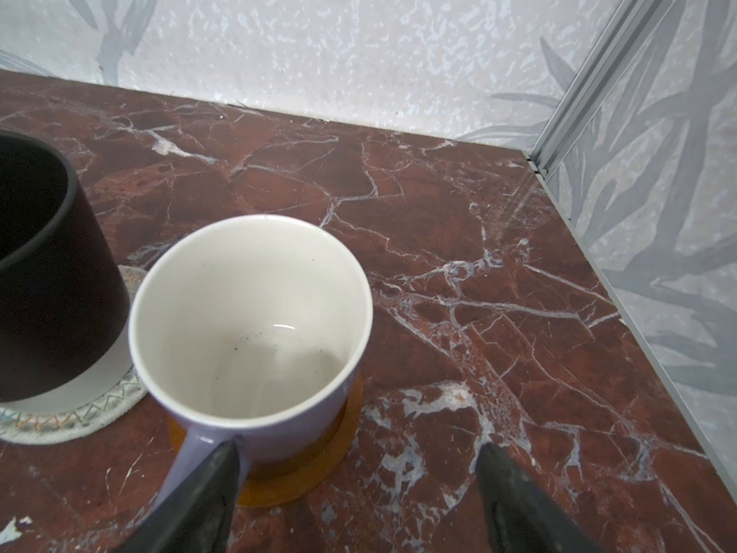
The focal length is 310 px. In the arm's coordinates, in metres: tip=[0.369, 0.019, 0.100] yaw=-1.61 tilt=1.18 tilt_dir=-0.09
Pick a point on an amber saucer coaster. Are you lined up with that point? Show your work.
Amber saucer coaster: pixel (283, 480)
Spot straight below the gripper: (325, 502)
Error right in the picture ≈ -0.022 m
Error up in the picture ≈ 0.007 m
Picture right, in the arm's axes = (cos(yaw), sin(yaw)) = (cos(-1.61), sin(-1.61)) = (-0.039, -0.999)
Picture up, in the arm's axes = (-sin(yaw), cos(yaw)) = (0.999, -0.039)
Move = error right * picture right + error up * picture up = -0.022 * (-0.039, -0.999) + 0.007 * (0.999, -0.039) = (0.008, 0.022) m
Target = tip + move = (0.369, 0.019) + (0.008, 0.022) = (0.377, 0.041) m
Length of the move = sqrt(0.008^2 + 0.022^2) = 0.023 m
Lined up (within 0.02 m)? 0.023 >= 0.02, so no
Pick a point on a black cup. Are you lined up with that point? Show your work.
Black cup: pixel (26, 298)
Spot straight below the gripper: (325, 502)
Error right in the picture ≈ -0.112 m
Error up in the picture ≈ 0.042 m
Picture right, in the arm's axes = (cos(yaw), sin(yaw)) = (cos(-1.61), sin(-1.61)) = (-0.039, -0.999)
Picture up, in the arm's axes = (-sin(yaw), cos(yaw)) = (0.999, -0.039)
Move = error right * picture right + error up * picture up = -0.112 * (-0.039, -0.999) + 0.042 * (0.999, -0.039) = (0.046, 0.110) m
Target = tip + move = (0.369, 0.019) + (0.046, 0.110) = (0.415, 0.129) m
Length of the move = sqrt(0.046^2 + 0.110^2) = 0.119 m
Lined up (within 0.02 m)? 0.119 >= 0.02, so no
